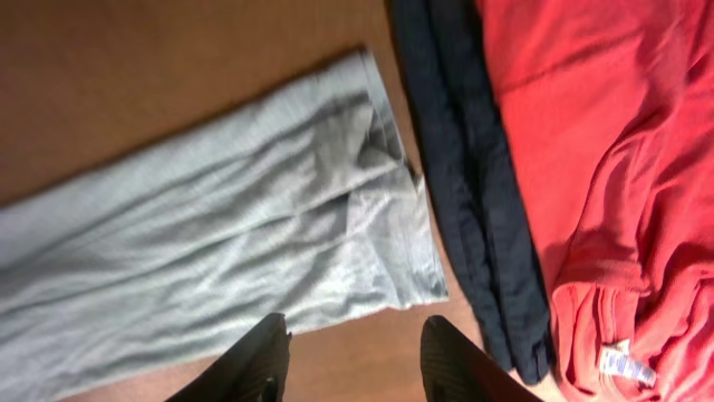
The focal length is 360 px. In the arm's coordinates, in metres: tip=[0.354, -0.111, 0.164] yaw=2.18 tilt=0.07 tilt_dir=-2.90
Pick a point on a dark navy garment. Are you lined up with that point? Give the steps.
Dark navy garment: pixel (482, 221)
Where the gripper would land: (349, 166)
Gap right in the image ≈ 0.094 m
Gap up in the image ≈ -0.038 m
Image right, in the arm's axes = (cos(yaw), sin(yaw)) = (cos(2.18), sin(2.18)) = (-0.572, 0.820)
Image up, in the arm's axes = (-sin(yaw), cos(yaw)) = (-0.820, -0.572)
Move = gap right × image right + gap up × image up = 0.094 × (-0.572, 0.820) + (-0.038) × (-0.820, -0.572) = (-0.023, 0.099) m
Goal = tip + move = (0.354, -0.111) + (-0.023, 0.099) = (0.331, -0.012) m
Length of the move = √((-0.023)² + 0.099²) = 0.102 m
Lined up (within 0.02 m)? 0.102 ≥ 0.02, so no
